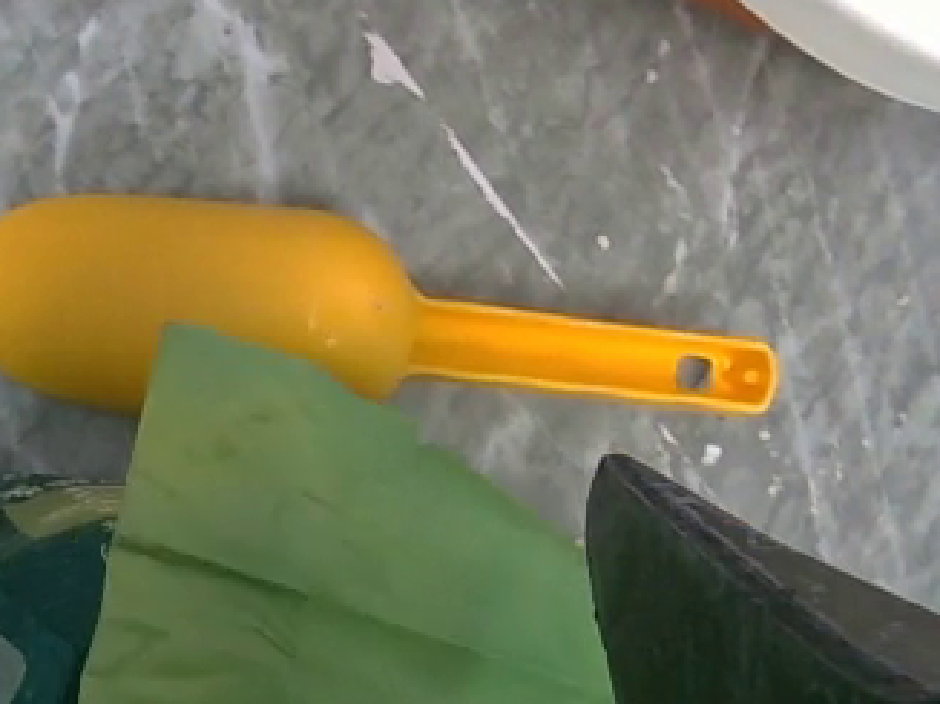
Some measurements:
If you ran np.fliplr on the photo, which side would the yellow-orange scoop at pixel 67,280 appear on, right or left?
right
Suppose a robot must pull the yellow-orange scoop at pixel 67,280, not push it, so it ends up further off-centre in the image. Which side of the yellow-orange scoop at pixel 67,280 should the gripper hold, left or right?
left
